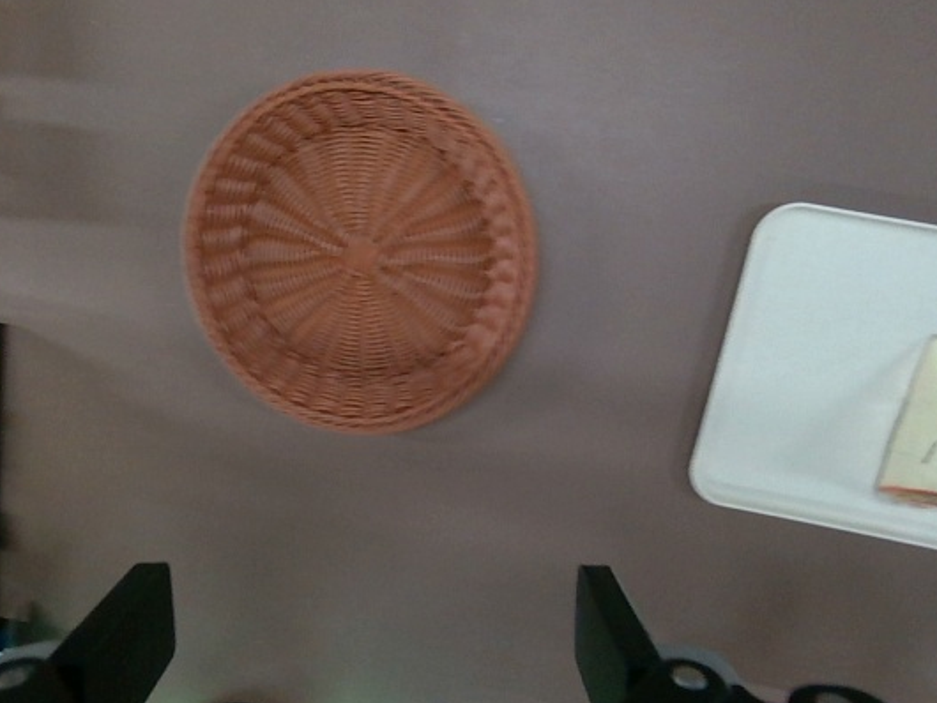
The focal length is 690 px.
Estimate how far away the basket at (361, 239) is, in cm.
55.7
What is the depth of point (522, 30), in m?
0.557
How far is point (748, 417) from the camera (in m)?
0.594
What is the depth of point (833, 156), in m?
0.545
